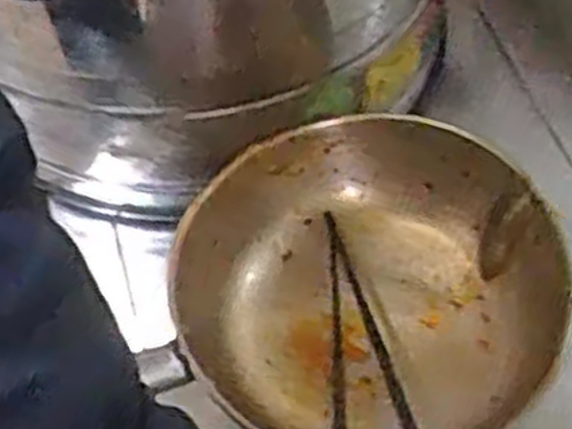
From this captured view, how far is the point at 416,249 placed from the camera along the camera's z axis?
0.620m

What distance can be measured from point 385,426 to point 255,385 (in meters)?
0.085

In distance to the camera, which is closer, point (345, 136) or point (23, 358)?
point (23, 358)

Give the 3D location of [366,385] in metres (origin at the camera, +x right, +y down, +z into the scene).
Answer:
(0.050, 0.106, 0.587)

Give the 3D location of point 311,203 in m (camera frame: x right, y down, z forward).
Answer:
(0.017, -0.007, 0.643)

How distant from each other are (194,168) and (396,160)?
13.1 cm

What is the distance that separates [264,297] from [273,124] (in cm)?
11.3

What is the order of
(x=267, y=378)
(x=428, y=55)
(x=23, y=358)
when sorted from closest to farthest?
(x=23, y=358)
(x=267, y=378)
(x=428, y=55)

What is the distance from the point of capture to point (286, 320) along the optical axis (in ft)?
2.025

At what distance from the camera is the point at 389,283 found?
2.056ft

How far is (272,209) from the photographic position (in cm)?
64.3

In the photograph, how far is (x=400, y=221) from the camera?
2.050 feet

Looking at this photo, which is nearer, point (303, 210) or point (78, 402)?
point (78, 402)

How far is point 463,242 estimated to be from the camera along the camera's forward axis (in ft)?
2.008

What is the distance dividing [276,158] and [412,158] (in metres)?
0.088

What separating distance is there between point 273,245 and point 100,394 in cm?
30.4

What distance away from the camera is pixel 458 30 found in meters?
0.785

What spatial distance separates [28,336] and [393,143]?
33.2 centimetres

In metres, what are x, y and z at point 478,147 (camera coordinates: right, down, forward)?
(0.119, -0.042, 0.593)

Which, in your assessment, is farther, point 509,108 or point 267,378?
point 509,108

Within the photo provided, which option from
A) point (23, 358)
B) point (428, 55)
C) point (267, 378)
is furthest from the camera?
point (428, 55)

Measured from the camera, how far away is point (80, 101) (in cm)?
59.8

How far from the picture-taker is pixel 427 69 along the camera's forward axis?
2.299 ft
